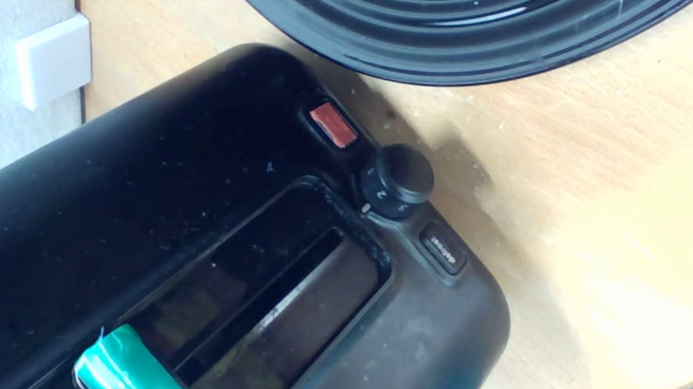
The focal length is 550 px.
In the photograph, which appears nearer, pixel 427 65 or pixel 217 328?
pixel 217 328

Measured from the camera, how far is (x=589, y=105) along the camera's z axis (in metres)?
0.26

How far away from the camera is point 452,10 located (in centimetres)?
25.5

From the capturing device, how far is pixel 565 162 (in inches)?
10.97

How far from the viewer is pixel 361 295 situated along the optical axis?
0.820 feet

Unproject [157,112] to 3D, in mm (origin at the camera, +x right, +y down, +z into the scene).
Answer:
(-84, -36, 248)

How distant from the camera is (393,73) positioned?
0.919 feet

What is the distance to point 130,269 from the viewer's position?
20.1cm

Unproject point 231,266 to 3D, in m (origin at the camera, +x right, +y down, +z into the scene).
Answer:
(-0.047, 0.029, 0.224)

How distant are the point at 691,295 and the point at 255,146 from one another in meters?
0.22

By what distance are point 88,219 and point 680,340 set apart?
0.932 ft

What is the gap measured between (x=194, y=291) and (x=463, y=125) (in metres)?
0.17

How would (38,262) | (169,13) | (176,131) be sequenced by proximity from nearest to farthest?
(38,262) → (176,131) → (169,13)

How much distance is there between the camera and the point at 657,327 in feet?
0.95

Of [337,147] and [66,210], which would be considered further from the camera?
[337,147]

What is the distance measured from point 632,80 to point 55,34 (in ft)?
1.34

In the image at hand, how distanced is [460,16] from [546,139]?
0.244 feet

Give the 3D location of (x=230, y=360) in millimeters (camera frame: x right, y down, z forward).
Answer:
(-43, 62, 203)

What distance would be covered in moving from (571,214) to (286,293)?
0.15 m

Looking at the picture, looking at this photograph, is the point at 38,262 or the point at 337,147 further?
the point at 337,147

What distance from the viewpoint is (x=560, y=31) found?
0.23 meters

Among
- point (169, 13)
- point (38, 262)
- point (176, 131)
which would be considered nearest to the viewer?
point (38, 262)

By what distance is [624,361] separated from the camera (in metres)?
0.31
